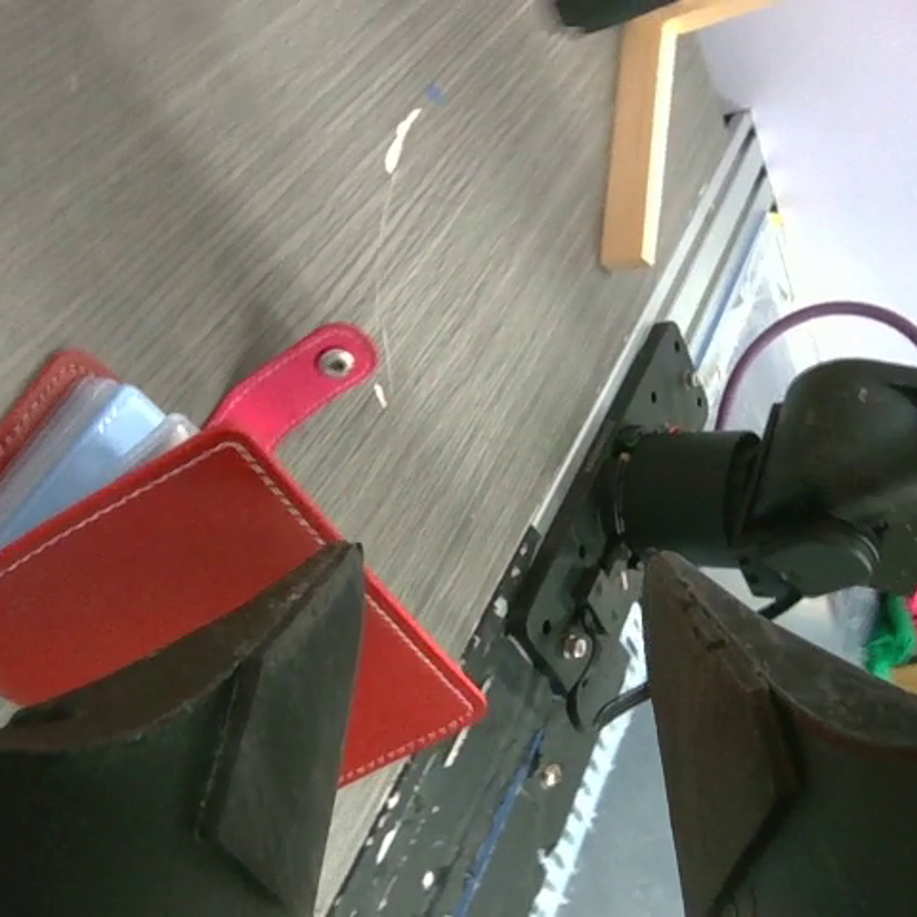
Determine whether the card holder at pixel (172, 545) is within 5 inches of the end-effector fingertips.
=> yes
